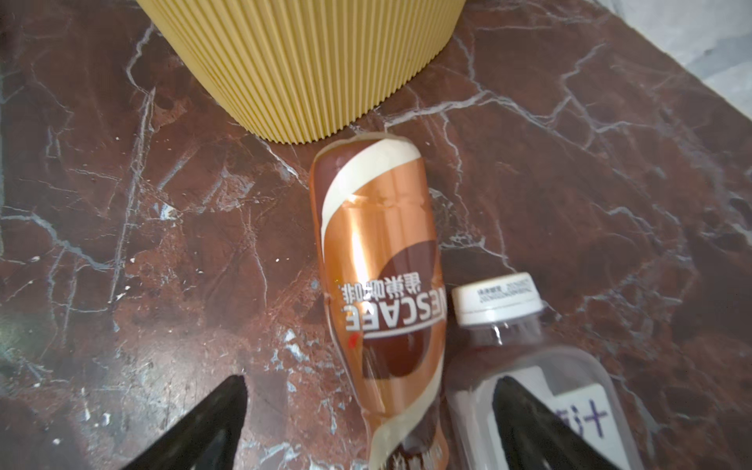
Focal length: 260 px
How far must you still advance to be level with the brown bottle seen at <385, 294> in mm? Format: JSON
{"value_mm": 21}
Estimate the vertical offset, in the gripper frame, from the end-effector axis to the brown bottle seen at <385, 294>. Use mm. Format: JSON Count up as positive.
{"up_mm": 22}
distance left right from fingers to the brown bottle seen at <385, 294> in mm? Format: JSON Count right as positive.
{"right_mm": 9}
